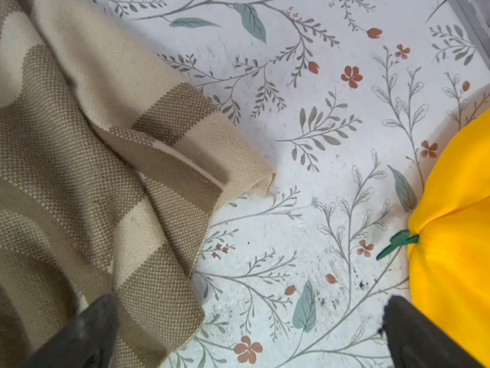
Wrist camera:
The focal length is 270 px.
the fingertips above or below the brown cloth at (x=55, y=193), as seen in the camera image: Below
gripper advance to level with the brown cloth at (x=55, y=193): 8.3 cm
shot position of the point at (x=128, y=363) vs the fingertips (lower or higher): Lower
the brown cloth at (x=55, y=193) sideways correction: Left by 12.7 cm
